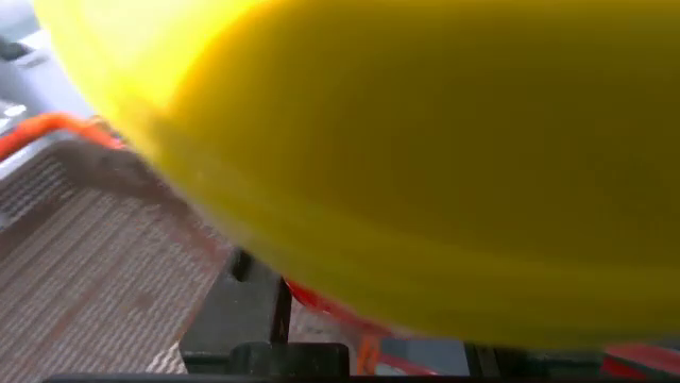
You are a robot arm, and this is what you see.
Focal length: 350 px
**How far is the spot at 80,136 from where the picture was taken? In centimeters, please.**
52.3 cm

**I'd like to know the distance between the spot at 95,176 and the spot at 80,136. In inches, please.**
2.5 in

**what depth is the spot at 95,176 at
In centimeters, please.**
54.5 cm

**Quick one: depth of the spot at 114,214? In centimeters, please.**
51.4 cm

